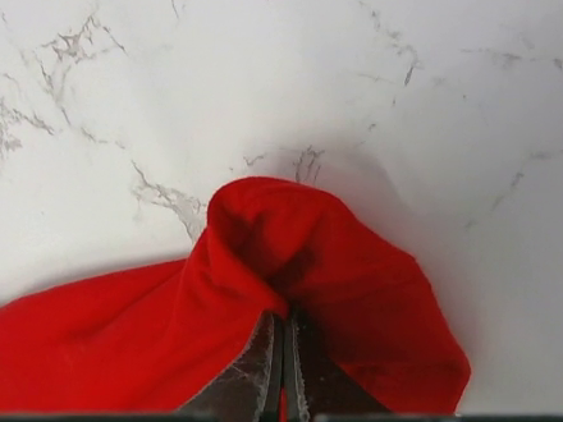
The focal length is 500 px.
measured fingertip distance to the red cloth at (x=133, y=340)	3.2 inches
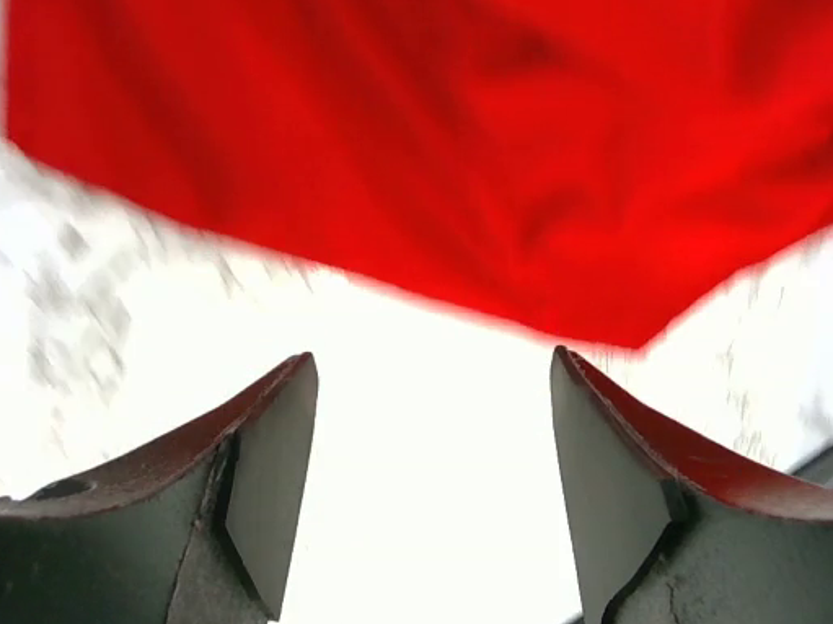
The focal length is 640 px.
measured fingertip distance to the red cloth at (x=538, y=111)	5.8 inches
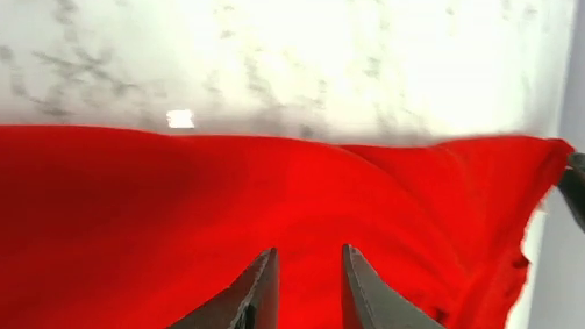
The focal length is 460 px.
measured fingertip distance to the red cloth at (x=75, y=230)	2.7 inches
